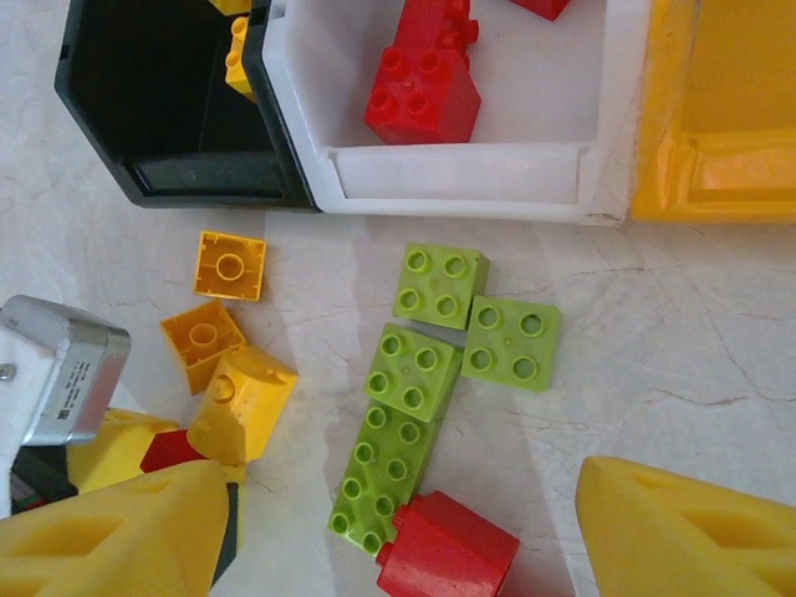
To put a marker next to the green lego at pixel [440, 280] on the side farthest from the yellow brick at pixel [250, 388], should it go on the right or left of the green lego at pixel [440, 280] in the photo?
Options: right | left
right
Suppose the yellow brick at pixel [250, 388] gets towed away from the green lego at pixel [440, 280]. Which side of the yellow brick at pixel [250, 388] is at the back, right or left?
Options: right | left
right
